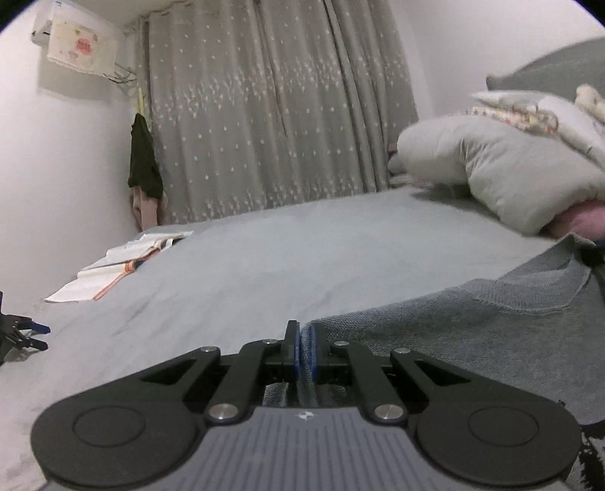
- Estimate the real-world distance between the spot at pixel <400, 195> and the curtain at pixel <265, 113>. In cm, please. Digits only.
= 145.3
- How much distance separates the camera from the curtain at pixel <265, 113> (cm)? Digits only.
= 202.7
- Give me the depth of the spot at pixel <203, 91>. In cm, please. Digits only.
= 195.9
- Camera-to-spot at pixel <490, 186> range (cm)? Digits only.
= 56.7
